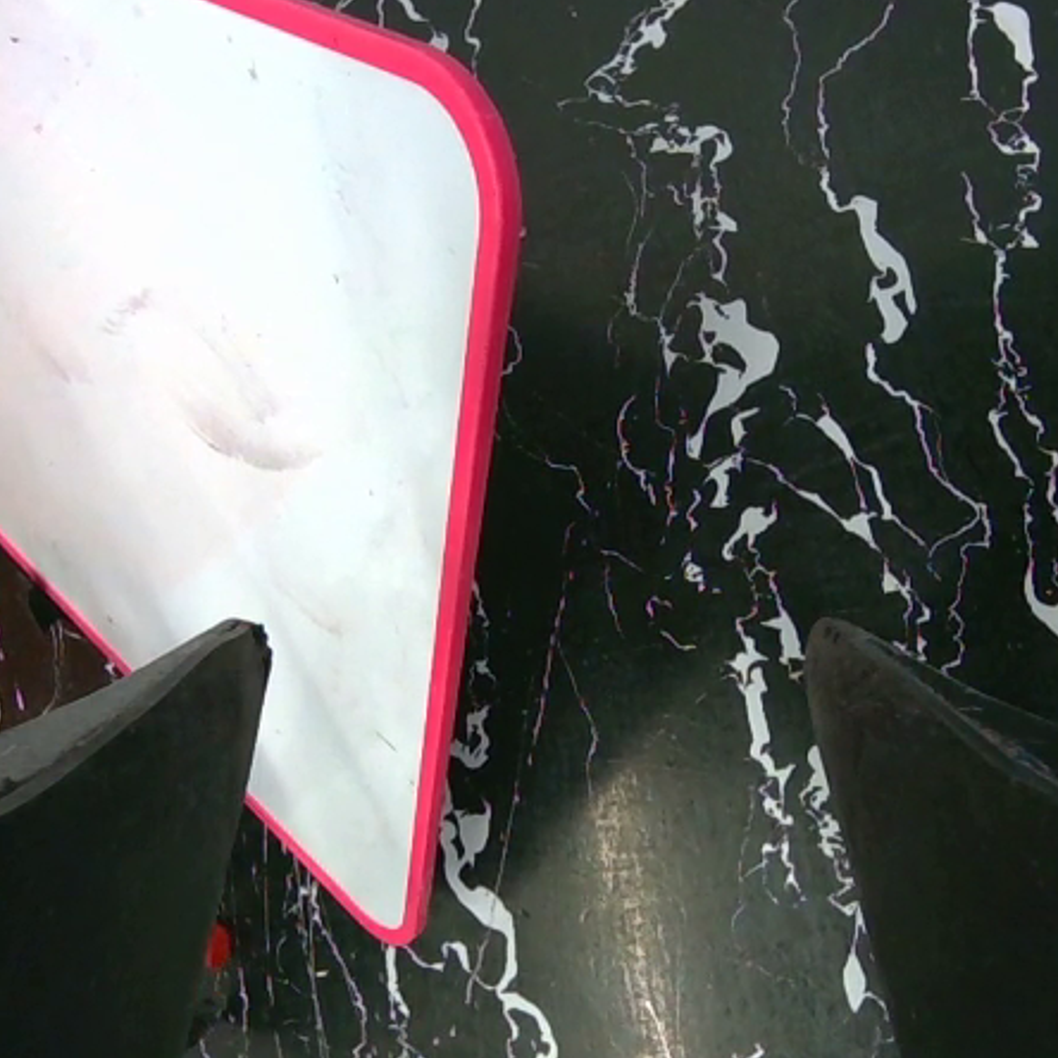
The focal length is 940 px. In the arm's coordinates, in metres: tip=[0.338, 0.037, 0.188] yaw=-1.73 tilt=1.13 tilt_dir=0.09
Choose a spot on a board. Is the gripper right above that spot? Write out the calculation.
Board: at (184, 349)
Spot straight below the gripper: (789, 677)
Offset right in the image: about -0.126 m
Offset up in the image: about 0.087 m
Image right, in the arm's axes = (cos(yaw), sin(yaw)) = (cos(-1.73), sin(-1.73)) = (-0.159, -0.987)
Image up, in the arm's axes = (-sin(yaw), cos(yaw)) = (0.987, -0.159)
Move = offset right * image right + offset up * image up = -0.126 * (-0.159, -0.987) + 0.087 * (0.987, -0.159) = (0.106, 0.111) m
Goal = tip + move = (0.338, 0.037) + (0.106, 0.111) = (0.444, 0.148) m
Length of the move = sqrt(0.106^2 + 0.111^2) = 0.153 m
Lined up (within 0.02 m)? 0.153 >= 0.02, so no
